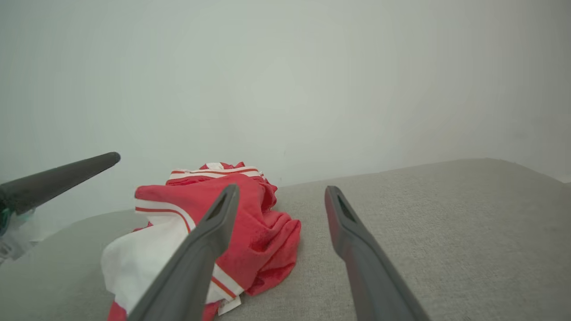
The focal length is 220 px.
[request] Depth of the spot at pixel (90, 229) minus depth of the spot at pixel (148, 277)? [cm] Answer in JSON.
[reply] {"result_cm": 28.7}
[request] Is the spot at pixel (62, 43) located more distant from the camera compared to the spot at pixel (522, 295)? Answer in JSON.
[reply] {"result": true}
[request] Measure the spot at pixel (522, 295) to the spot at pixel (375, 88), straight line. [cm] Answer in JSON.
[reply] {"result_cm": 49.8}
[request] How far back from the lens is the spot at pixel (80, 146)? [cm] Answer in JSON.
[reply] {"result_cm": 71.6}
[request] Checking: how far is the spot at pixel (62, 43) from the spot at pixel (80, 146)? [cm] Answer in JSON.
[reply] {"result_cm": 31.7}
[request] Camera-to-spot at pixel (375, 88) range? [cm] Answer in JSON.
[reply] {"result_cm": 56.4}
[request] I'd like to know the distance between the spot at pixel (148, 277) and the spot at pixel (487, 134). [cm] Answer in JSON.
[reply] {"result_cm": 81.4}
